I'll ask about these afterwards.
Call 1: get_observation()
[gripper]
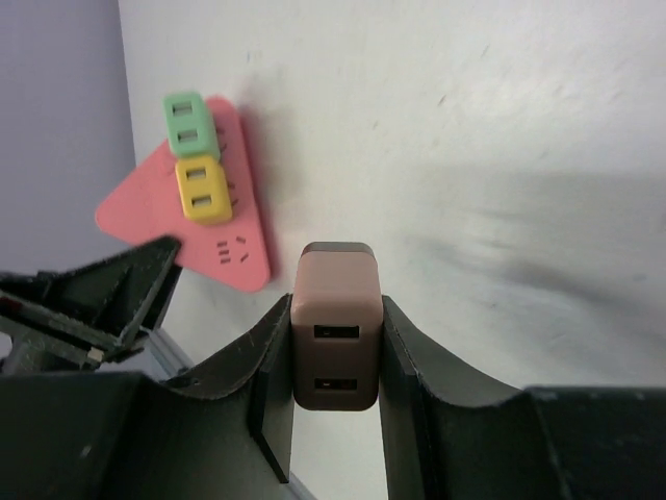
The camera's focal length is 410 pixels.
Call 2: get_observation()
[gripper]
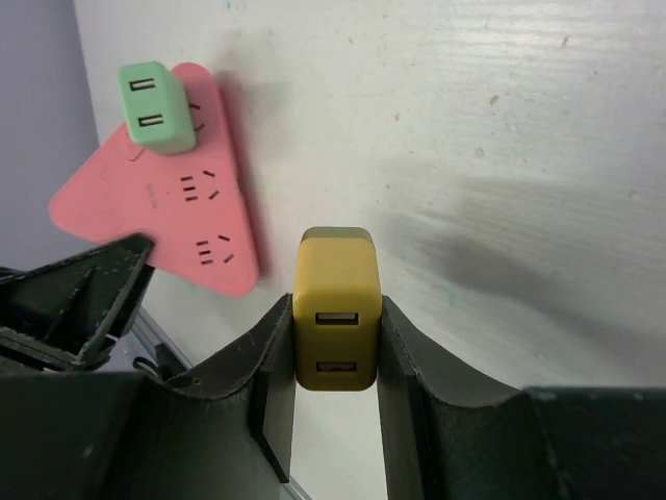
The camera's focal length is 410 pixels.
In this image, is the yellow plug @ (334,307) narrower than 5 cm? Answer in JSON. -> {"result": true}
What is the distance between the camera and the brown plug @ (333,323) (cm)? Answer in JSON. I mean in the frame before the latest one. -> {"result_cm": 11.2}
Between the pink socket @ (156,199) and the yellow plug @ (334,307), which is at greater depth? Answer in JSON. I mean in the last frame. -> {"result": "pink socket"}
